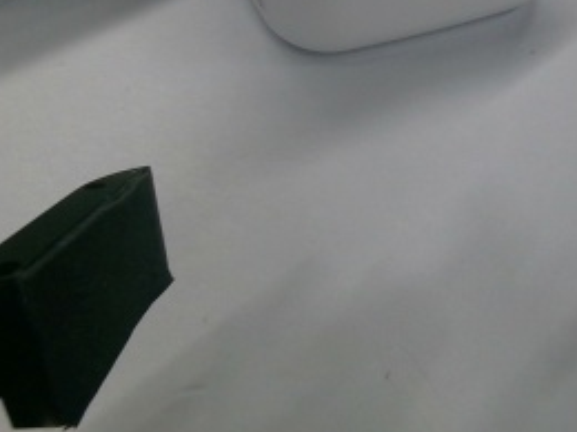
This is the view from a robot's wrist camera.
The image puts the spot at pixel column 307, row 72 at a depth of 6.8 inches.
The camera depth at the spot at pixel column 325, row 377 is 4.7 inches.
In this image, the depth of the spot at pixel column 391, row 289 is roughly 5.1 inches.
The depth of the spot at pixel column 294, row 83 is 6.7 inches.
